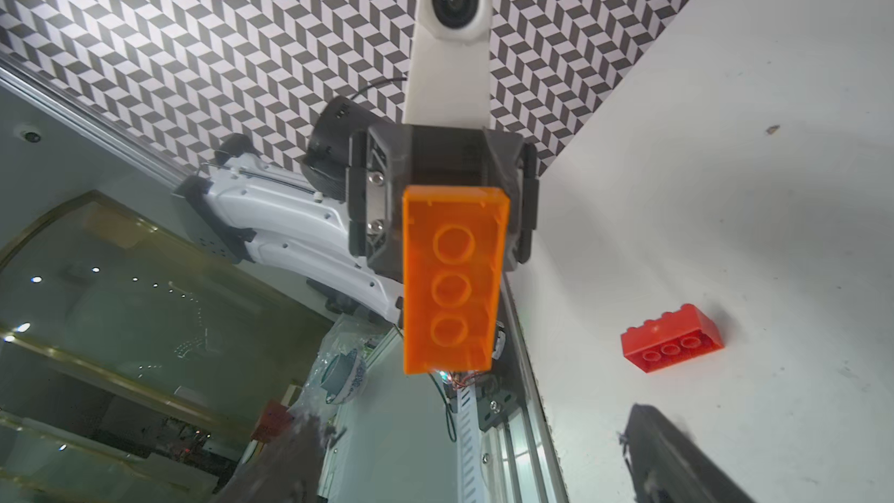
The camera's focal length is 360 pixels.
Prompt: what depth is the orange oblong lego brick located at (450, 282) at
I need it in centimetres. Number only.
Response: 11.7

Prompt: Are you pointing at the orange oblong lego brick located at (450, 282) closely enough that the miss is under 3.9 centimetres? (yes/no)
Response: yes

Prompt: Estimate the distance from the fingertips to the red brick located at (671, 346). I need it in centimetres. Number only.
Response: 23.3

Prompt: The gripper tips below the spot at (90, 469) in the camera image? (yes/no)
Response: no

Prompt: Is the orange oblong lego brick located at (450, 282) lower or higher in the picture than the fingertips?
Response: higher

